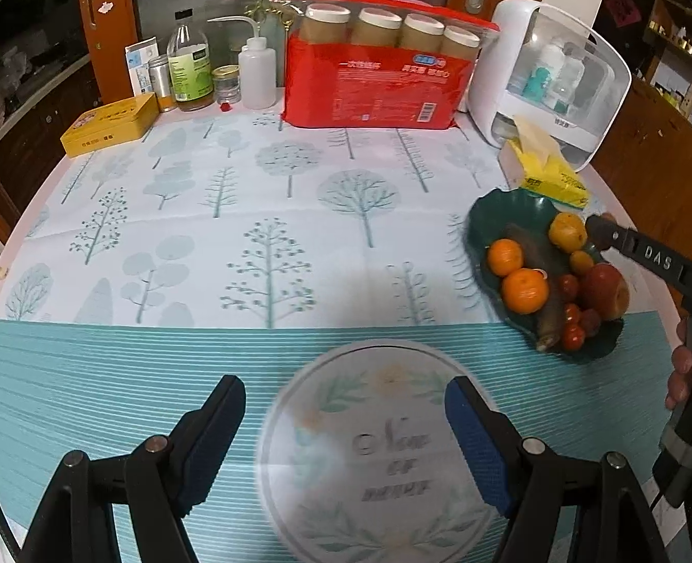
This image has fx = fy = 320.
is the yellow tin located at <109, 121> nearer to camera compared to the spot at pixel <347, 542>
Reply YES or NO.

NO

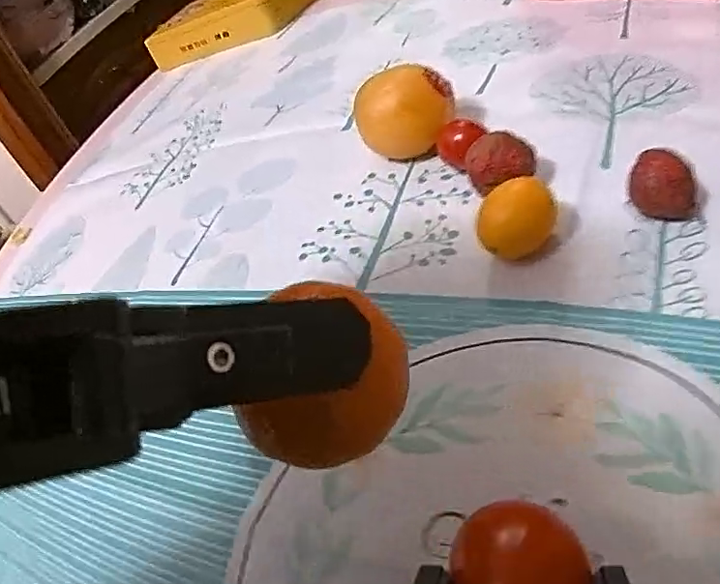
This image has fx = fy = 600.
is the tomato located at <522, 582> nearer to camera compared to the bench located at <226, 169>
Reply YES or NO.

YES

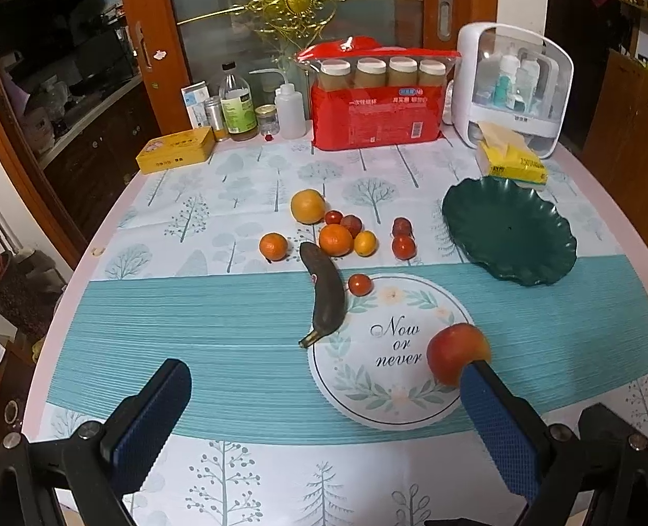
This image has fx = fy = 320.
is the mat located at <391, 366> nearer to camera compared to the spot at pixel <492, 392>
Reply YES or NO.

NO

